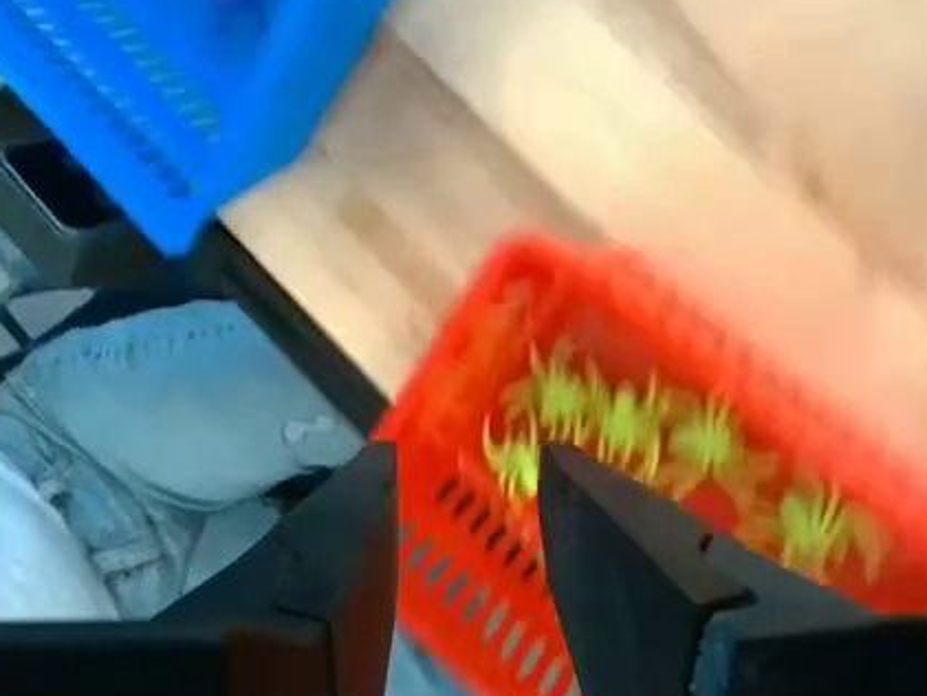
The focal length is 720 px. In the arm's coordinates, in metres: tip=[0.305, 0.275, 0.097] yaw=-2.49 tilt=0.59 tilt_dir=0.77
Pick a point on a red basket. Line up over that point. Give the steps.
Red basket: pixel (540, 296)
Where the gripper would land: (655, 294)
Gap right in the image ≈ -0.020 m
Gap up in the image ≈ 0.003 m
Image right, in the arm's axes = (cos(yaw), sin(yaw)) = (cos(-2.49), sin(-2.49)) = (-0.795, -0.606)
Image up, in the arm's axes = (-sin(yaw), cos(yaw)) = (0.606, -0.795)
Move = gap right · image right + gap up · image up = -0.020 · (-0.795, -0.606) + 0.003 · (0.606, -0.795) = (0.018, 0.010) m
Goal = tip + move = (0.305, 0.275) + (0.018, 0.010) = (0.323, 0.285) m
Length of the move = √(0.018² + 0.010²) = 0.021 m
Lined up before moving (within 0.02 m)? 0.021 ≥ 0.02, so no
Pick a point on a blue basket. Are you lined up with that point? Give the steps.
Blue basket: pixel (179, 53)
Where the gripper would land: (655, 294)
Gap right in the image ≈ -0.165 m
Gap up in the image ≈ 0.053 m
Image right, in the arm's axes = (cos(yaw), sin(yaw)) = (cos(-2.49), sin(-2.49)) = (-0.795, -0.606)
Image up, in the arm's axes = (-sin(yaw), cos(yaw)) = (0.606, -0.795)
Move = gap right · image right + gap up · image up = -0.165 · (-0.795, -0.606) + 0.053 · (0.606, -0.795) = (0.163, 0.058) m
Goal = tip + move = (0.305, 0.275) + (0.163, 0.058) = (0.468, 0.333) m
Length of the move = √(0.163² + 0.058²) = 0.173 m
Lined up (within 0.02 m)? 0.173 ≥ 0.02, so no
